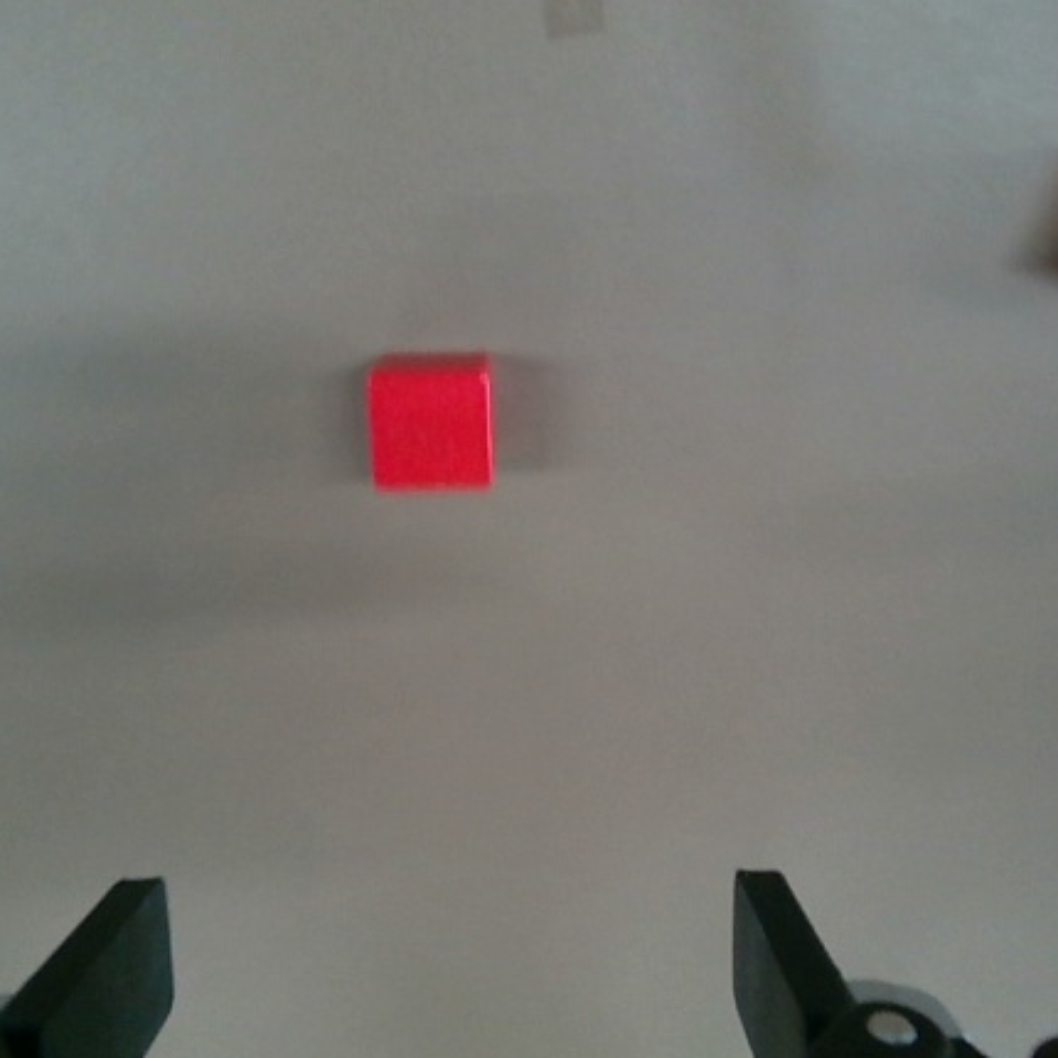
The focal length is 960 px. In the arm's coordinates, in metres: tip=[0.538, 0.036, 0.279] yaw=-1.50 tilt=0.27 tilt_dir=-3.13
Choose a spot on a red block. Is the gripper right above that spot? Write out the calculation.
Red block: at (429, 399)
Where the gripper would land: (502, 447)
Gap right in the picture ≈ -0.028 m
Gap up in the picture ≈ 0.033 m
Picture right, in the arm's axes = (cos(yaw), sin(yaw)) = (cos(-1.50), sin(-1.50)) = (0.071, -0.997)
Picture up, in the arm's axes = (-sin(yaw), cos(yaw)) = (0.997, 0.071)
Move = gap right * picture right + gap up * picture up = -0.028 * (0.071, -0.997) + 0.033 * (0.997, 0.071) = (0.031, 0.030) m
New position = tip + move = (0.538, 0.036) + (0.031, 0.030) = (0.569, 0.066) m
Distance to move = sqrt(0.031^2 + 0.030^2) = 0.043 m
Lined up (within 0.02 m)? 0.043 >= 0.02, so no
